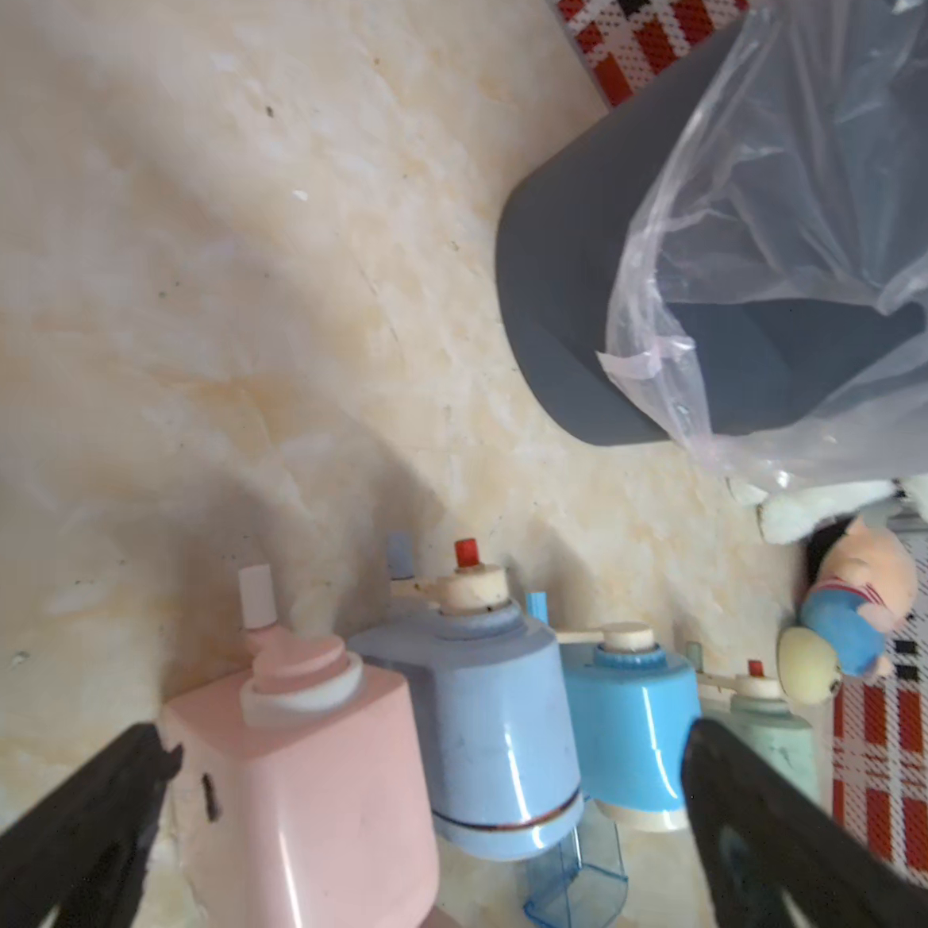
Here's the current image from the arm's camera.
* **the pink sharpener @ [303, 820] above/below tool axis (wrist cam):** 5 centimetres down
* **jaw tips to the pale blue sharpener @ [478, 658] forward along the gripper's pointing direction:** 7 centimetres
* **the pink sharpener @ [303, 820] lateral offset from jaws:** 3 centimetres left
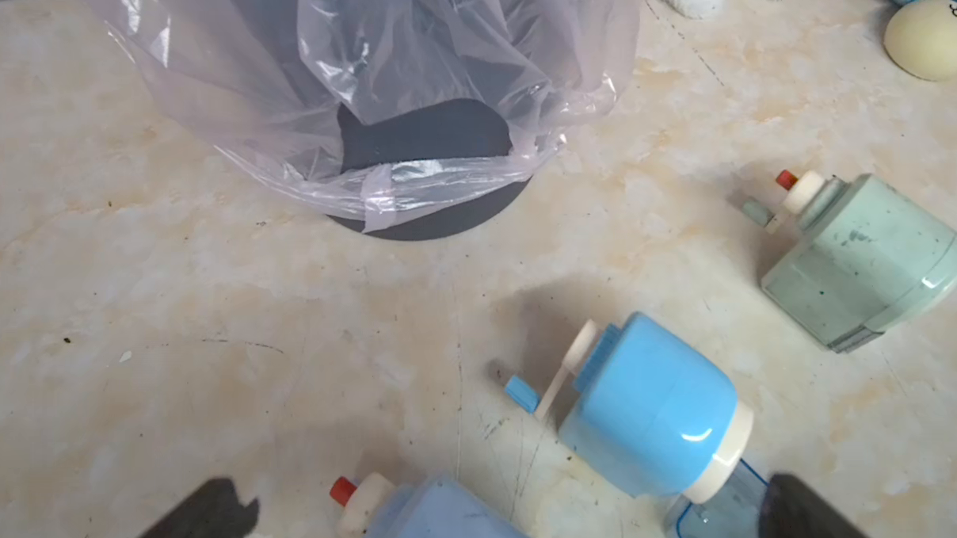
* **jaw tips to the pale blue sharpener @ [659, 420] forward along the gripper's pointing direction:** 10 centimetres
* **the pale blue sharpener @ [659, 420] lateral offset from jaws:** 7 centimetres right
